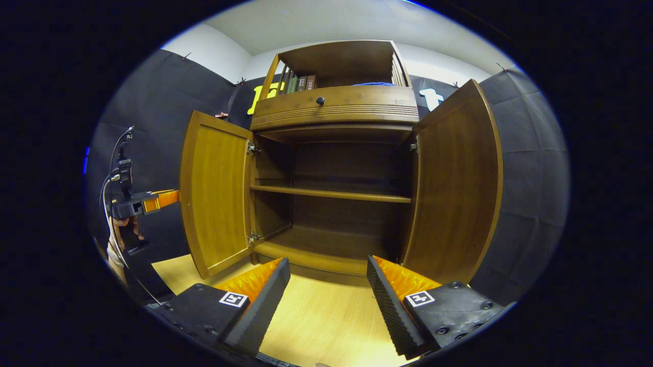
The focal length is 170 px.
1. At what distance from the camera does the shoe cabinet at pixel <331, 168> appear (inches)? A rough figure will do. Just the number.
32
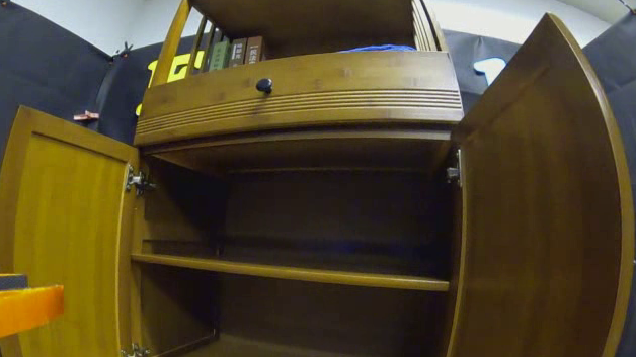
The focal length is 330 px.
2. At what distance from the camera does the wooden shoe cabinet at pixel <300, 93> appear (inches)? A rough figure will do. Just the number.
19
